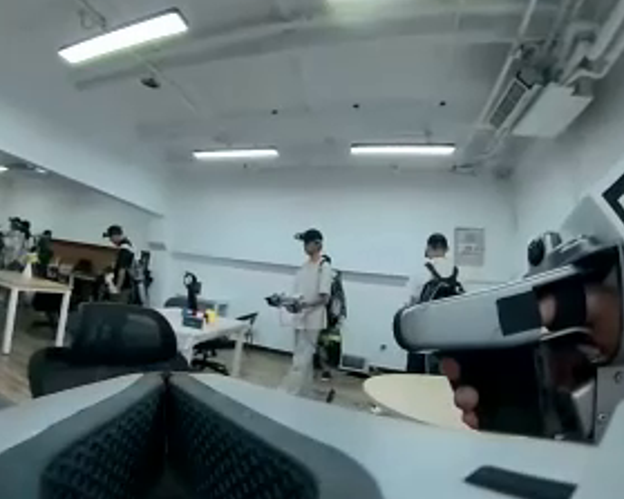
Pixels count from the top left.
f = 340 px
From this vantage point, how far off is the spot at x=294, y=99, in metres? 4.744 m
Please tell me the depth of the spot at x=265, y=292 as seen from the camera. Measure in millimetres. 6555 mm
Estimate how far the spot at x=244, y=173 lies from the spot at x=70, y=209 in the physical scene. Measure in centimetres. 426.5 cm
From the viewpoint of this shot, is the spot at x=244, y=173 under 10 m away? yes
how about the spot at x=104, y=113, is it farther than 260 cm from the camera yes
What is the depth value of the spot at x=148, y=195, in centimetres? 608.1 cm
